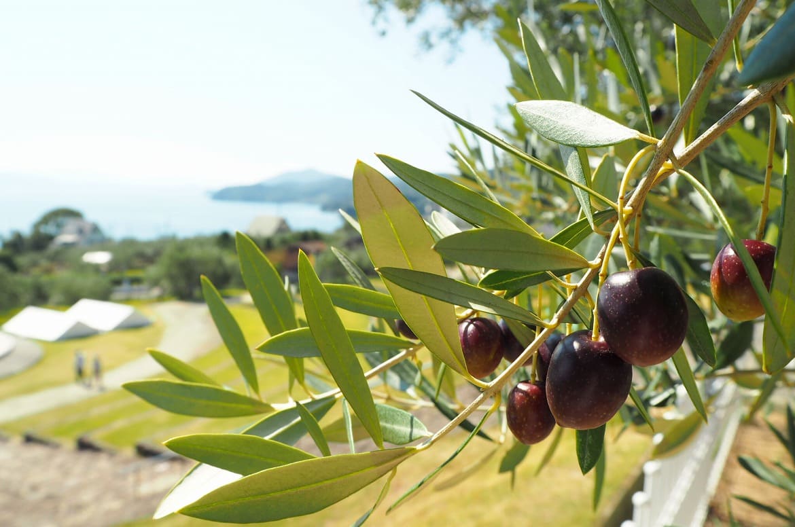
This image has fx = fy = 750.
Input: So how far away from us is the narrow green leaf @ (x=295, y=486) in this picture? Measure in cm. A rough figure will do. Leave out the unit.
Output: 15
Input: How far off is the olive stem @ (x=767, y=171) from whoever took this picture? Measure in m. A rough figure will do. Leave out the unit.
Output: 0.18
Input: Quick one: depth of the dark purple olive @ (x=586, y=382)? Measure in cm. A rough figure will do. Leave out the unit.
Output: 17
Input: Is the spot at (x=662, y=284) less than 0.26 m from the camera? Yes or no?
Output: Yes
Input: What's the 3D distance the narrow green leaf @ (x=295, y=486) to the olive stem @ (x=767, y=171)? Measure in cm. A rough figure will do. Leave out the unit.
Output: 13
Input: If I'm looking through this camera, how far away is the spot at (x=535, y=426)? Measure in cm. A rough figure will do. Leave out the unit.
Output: 20
